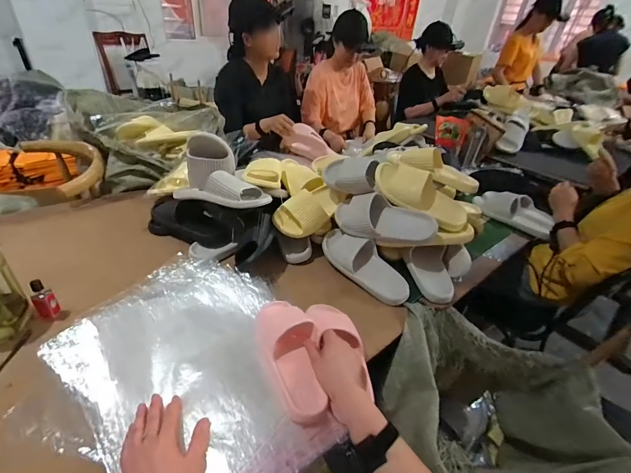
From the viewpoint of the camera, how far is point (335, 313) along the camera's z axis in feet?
2.202

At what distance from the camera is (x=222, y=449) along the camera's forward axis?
1.503ft

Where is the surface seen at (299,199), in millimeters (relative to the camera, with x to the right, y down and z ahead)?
(-42, -95, 824)

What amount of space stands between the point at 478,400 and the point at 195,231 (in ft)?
3.268

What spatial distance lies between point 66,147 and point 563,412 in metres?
1.953

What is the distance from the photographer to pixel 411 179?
796 millimetres

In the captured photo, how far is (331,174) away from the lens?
870mm

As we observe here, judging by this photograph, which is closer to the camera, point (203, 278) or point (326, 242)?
point (203, 278)

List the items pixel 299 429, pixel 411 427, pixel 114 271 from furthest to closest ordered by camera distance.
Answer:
pixel 114 271 > pixel 411 427 > pixel 299 429

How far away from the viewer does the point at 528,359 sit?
915 millimetres

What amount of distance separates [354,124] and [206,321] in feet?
5.877

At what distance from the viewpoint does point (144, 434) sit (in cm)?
44.5

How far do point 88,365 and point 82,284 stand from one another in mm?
231

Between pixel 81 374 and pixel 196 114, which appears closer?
pixel 81 374

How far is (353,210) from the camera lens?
0.830 meters

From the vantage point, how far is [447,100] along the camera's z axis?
228.6 cm

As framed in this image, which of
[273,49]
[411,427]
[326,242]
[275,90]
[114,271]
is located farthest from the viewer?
[275,90]

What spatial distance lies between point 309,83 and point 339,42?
25.1 centimetres

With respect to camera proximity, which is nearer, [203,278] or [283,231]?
[203,278]

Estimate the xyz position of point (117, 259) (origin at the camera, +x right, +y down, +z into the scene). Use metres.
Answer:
(-0.451, 0.053, 0.730)

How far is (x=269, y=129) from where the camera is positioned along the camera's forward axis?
1388 mm

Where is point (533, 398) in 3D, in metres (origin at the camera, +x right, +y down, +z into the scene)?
(0.623, 0.465, 0.913)

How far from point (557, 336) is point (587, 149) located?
1.051 m
